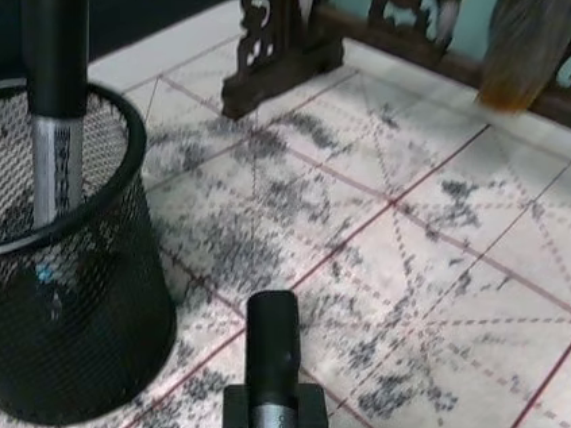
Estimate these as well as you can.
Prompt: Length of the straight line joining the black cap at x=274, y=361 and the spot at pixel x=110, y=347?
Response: Approx. 5.7 cm.

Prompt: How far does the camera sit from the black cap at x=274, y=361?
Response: Approx. 16.3 cm.

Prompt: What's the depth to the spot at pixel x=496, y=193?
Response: Approx. 28.5 cm.

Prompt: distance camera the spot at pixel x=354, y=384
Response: Approx. 20.5 cm.

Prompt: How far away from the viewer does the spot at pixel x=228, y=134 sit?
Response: Approx. 32.4 cm.

